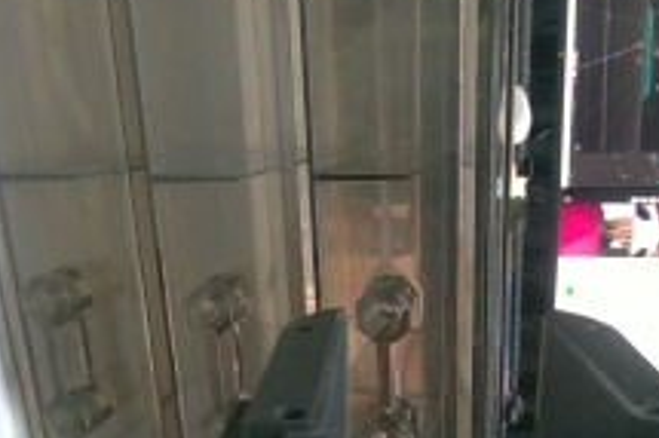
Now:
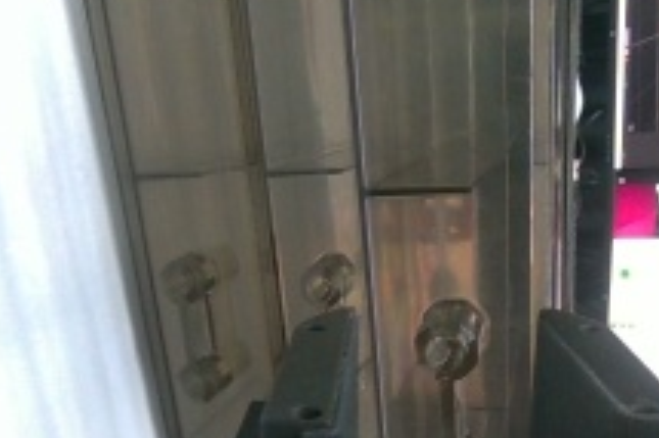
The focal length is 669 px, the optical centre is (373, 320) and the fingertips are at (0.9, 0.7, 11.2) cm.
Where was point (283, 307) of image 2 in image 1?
[170, 331]
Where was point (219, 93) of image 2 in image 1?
[92, 83]
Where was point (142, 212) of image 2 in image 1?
[6, 218]
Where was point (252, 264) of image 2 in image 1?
[135, 282]
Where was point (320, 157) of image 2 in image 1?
[223, 161]
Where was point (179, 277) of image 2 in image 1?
[43, 295]
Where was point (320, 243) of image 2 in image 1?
[215, 259]
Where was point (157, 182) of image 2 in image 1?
[23, 184]
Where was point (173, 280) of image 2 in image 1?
[36, 298]
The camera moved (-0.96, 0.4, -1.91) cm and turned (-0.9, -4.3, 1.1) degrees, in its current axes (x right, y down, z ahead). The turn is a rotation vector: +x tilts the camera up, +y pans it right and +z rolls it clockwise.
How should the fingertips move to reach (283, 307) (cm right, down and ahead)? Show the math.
Match in image 1: (170, 331)
Lens distortion: small
With the camera's turn undone = (170, 331) rotated by (0.9, 4.3, -1.1) degrees = (224, 324)
Disparity in x = 224 - 283 = -59 px
Pixels from centre = 224 - 373 = -149 px
Depth = (focal length * move right - pixels from centre * move ahead) / disparity = (669 * (-0.96) - (-149) * (-1.91)) / (-59) = (-642.24 - 284.59) / (-59) = -926.83 / (-59) = 15.7 cm
Right of the camera = (x - centre x) * depth / focal length = (283 - 373) * 15.7 / 669 = -2.1 cm
Down from the camera = (y - centre y) * depth / focal length = (307 - 320) * 15.7 / 669 = -0.3 cm
Offset = (right, down, depth) - fingertips = (-2.1, -0.3, 15.7) - (0.9, 0.7, 11.2) = (-3.0, -1.0, 4.5) cm
Between the fingers? no
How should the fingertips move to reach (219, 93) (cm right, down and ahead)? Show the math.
Match in image 1: (92, 83)
Lens distortion: small
With the camera's turn undone = (92, 83) rotated by (0.9, 4.3, -1.1) degrees = (144, 83)
Disparity in x = 144 - 219 = -75 px
Pixels from centre = 144 - 373 = -229 px
Depth = (focal length * move right - pixels from centre * move ahead) / disparity = (669 * (-0.96) - (-229) * (-1.91)) / (-75) = (-642.24 - 437.39) / (-75) = -1079.63 / (-75) = 14.4 cm
Right of the camera = (x - centre x) * depth / focal length = (219 - 373) * 14.4 / 669 = -3.3 cm
Down from the camera = (y - centre y) * depth / focal length = (93 - 320) * 14.4 / 669 = -4.9 cm
Offset = (right, down, depth) - fingertips = (-3.3, -4.9, 14.4) - (0.9, 0.7, 11.2) = (-4.2, -5.6, 3.2) cm
Between the fingers? no
